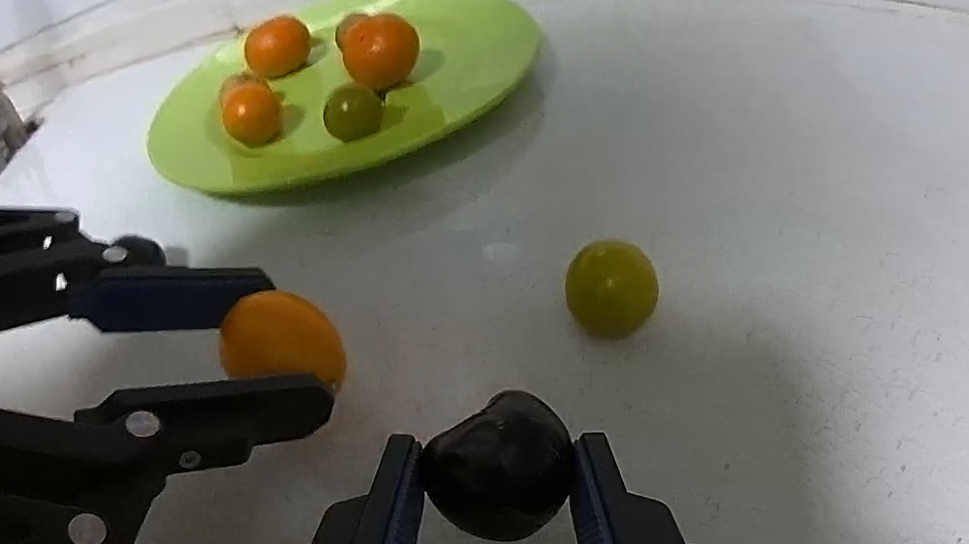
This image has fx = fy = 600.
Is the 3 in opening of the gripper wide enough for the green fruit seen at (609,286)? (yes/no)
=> yes
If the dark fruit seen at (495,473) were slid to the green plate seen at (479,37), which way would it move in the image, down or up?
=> up
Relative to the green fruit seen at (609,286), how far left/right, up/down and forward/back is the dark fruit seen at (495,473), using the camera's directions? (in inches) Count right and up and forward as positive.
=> -1.3, -1.4, -2.5
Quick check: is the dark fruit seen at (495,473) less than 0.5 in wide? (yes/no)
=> no
